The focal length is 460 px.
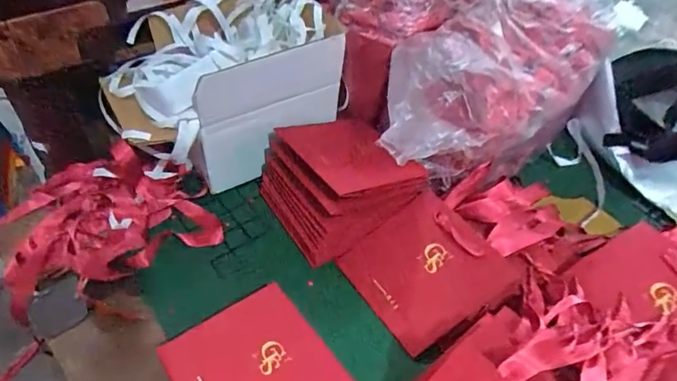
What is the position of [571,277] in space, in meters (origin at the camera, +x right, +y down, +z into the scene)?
(0.237, 0.091, 0.493)

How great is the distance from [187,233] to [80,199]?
0.142 meters

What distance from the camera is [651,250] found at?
0.505 m

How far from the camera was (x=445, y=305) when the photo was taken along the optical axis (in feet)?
1.595

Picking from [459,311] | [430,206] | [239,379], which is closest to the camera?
[239,379]

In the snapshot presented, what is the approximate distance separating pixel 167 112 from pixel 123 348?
0.255 metres

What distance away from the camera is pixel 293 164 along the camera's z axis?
54.3 cm

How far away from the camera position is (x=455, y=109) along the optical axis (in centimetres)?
46.2

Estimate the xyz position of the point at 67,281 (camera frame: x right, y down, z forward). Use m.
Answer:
(-0.308, 0.103, 0.485)

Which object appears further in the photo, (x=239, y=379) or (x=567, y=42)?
(x=567, y=42)

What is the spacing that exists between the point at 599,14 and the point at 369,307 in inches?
18.07

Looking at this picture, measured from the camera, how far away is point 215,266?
0.517m

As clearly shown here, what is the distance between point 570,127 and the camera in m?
0.725

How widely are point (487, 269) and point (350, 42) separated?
0.318 metres

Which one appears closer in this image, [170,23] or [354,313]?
[354,313]

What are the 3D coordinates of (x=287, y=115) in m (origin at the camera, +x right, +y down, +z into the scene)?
(-0.065, -0.093, 0.574)

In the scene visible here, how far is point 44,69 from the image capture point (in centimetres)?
55.7

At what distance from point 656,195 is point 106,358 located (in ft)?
2.266

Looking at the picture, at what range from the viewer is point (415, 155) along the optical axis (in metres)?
0.471

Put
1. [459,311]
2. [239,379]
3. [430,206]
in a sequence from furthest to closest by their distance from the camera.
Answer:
1. [430,206]
2. [459,311]
3. [239,379]

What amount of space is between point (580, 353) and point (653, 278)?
143 mm

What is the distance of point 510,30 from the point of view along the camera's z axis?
58.5cm
